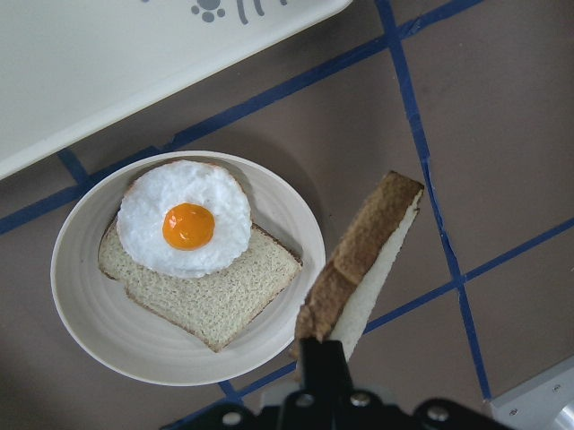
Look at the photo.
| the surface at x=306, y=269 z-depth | 34.3 cm |
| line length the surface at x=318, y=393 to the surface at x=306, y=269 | 22.6 cm |
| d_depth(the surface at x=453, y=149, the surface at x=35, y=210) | 6.2 cm |
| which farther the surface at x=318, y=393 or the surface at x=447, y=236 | the surface at x=447, y=236 |
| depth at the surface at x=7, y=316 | 31.0 cm |
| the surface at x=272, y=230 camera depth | 33.7 cm |
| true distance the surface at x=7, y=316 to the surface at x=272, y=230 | 21.0 cm |
